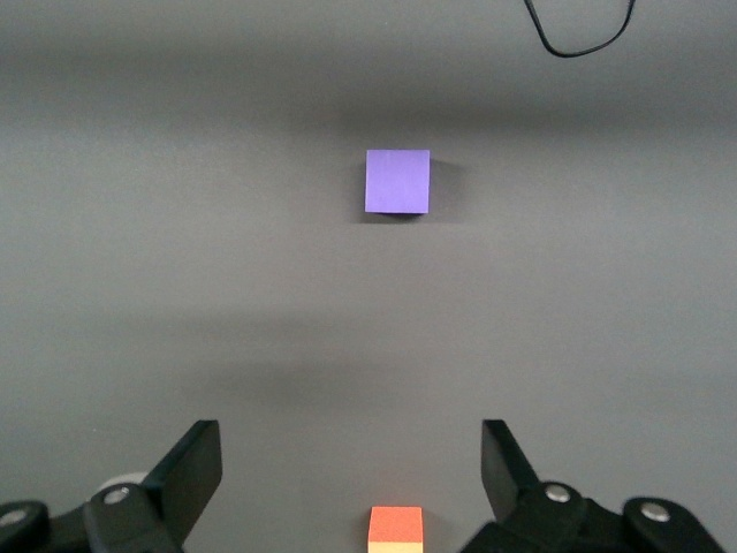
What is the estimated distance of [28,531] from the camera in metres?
0.096

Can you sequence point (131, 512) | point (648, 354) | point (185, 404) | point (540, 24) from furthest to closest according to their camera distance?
point (185, 404), point (648, 354), point (540, 24), point (131, 512)

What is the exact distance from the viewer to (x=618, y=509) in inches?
20.44

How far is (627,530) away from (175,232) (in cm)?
51.8

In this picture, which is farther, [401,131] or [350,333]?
[350,333]

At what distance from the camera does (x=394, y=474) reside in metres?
0.535

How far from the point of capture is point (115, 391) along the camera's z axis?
548mm

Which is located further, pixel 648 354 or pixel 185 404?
pixel 185 404

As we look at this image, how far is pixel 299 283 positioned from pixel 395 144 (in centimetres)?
18.9

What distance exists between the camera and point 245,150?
49.8cm

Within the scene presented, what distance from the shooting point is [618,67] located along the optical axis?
458mm

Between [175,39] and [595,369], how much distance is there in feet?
1.955

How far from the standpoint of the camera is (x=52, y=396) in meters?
0.555

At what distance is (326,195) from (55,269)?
13.49 inches

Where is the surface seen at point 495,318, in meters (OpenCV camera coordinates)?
(0.140, 0.045, 0.502)

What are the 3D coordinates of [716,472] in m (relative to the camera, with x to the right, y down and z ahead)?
(0.395, 0.223, 0.505)

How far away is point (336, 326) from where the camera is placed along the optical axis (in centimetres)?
51.6

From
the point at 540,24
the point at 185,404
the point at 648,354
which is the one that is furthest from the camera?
the point at 185,404

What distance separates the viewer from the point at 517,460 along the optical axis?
12.2cm

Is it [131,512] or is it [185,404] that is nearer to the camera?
[131,512]

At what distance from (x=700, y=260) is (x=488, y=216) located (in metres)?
0.233

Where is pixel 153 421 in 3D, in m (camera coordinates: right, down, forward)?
(-0.270, 0.177, 0.549)

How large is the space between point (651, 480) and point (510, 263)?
305mm
